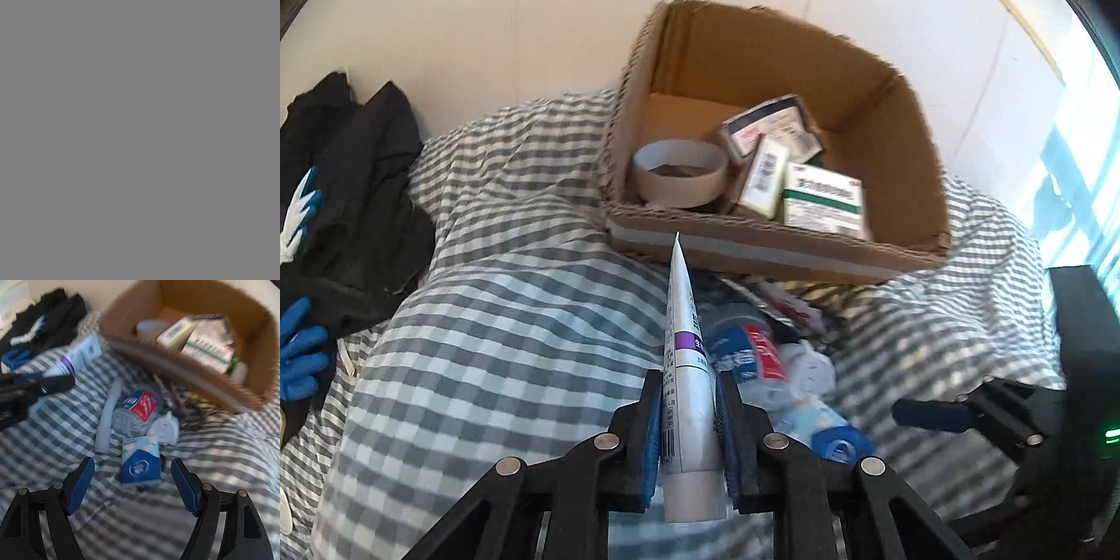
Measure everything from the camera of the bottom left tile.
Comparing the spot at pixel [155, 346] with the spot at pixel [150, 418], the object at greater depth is the spot at pixel [150, 418].
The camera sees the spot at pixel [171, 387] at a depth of 9 in.
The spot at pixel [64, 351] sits 7 in from the camera.
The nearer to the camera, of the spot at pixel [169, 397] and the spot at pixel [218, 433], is the spot at pixel [218, 433].
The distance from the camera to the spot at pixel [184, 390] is 9 in.
